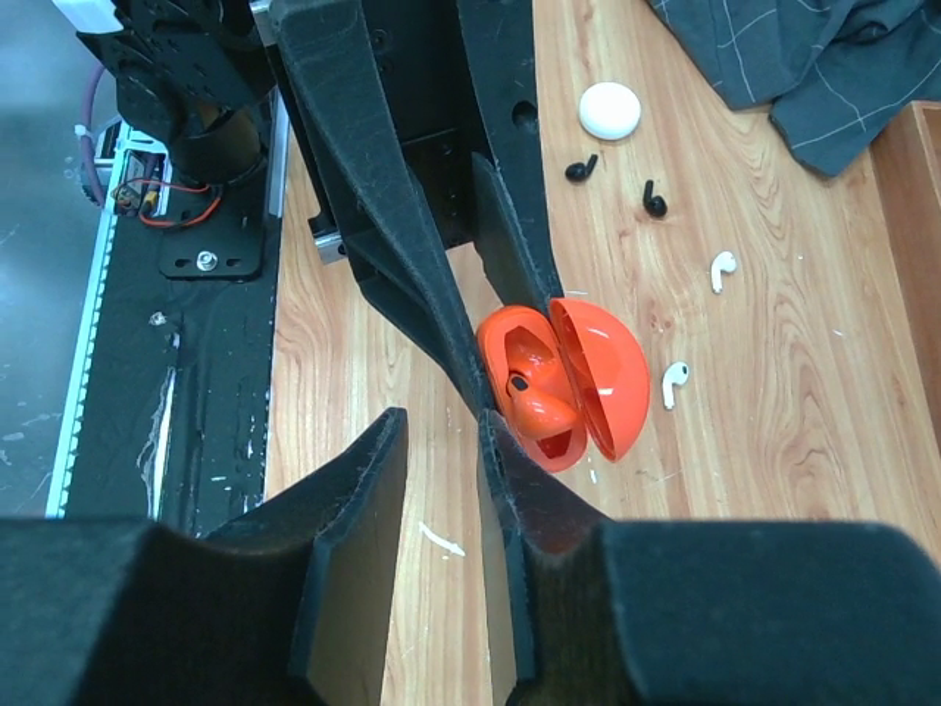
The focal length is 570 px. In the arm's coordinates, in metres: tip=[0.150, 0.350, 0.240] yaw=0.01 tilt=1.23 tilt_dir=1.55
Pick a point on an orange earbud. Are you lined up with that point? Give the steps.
Orange earbud: pixel (540, 415)
Where the gripper would land if it went straight down: (426, 507)
Error right in the picture ≈ 0.027 m
Error up in the picture ≈ 0.004 m
Picture right, in the arm's axes = (cos(yaw), sin(yaw)) = (cos(0.01), sin(0.01)) = (1.000, 0.010)
Picture up, in the arm's axes = (-sin(yaw), cos(yaw)) = (-0.010, 1.000)
Move = error right × picture right + error up × picture up = 0.027 × (1.000, 0.010) + 0.004 × (-0.010, 1.000) = (0.027, 0.004) m
Target = tip + move = (0.150, 0.350) + (0.027, 0.004) = (0.177, 0.354) m
Length of the move = √(0.027² + 0.004²) = 0.027 m
Lined up (within 0.02 m)? 0.027 ≥ 0.02, so no
